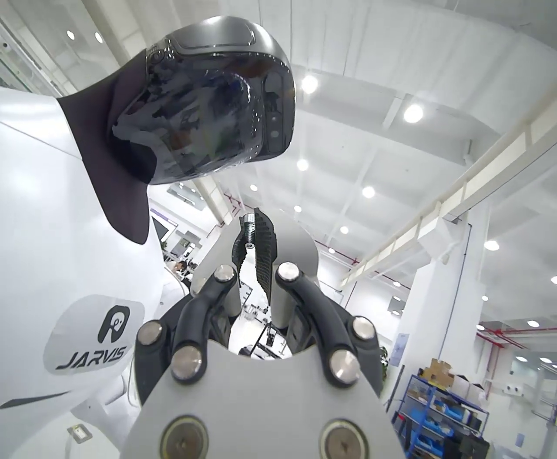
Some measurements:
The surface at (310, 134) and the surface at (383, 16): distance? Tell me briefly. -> 2.42 metres
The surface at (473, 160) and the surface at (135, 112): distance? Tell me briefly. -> 5.36 metres
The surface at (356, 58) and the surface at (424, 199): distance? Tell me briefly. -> 3.33 metres
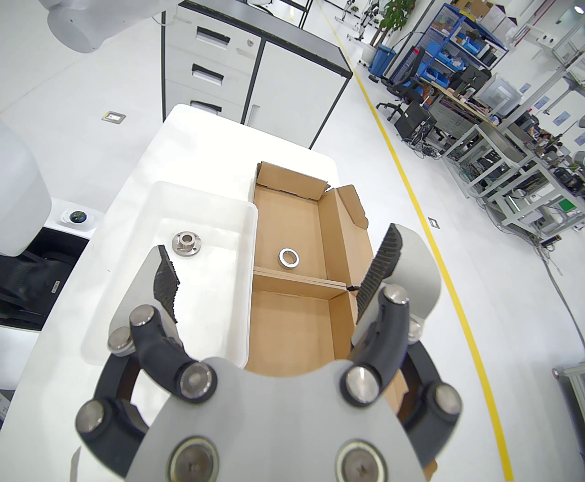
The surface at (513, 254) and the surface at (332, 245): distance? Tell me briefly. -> 3.43 metres
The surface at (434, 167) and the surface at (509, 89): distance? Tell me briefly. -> 1.74 metres
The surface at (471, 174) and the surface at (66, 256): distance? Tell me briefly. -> 4.91 metres
